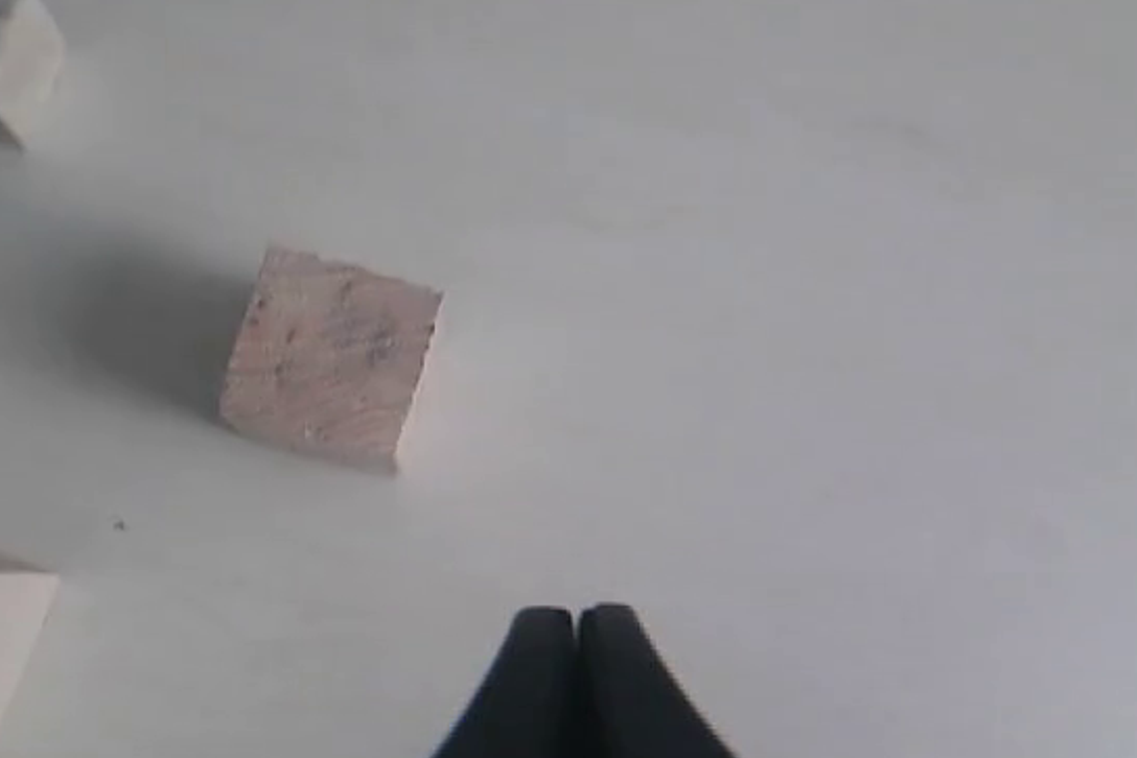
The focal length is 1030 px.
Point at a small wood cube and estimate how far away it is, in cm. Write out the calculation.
Position in the image: (337, 335)
Opposite edges: (242, 335), (417, 383)
Apparent size = √((417 - 242)² + (383 - 335)²) = 181 px
Real size ≈ 4.7 cm
Depth = focal length × real size / apparent size = 1030 × 4.7 / 181 = 26.7 cm
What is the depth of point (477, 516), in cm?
31.9
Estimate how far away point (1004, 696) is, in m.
0.327
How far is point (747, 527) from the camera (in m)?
0.329
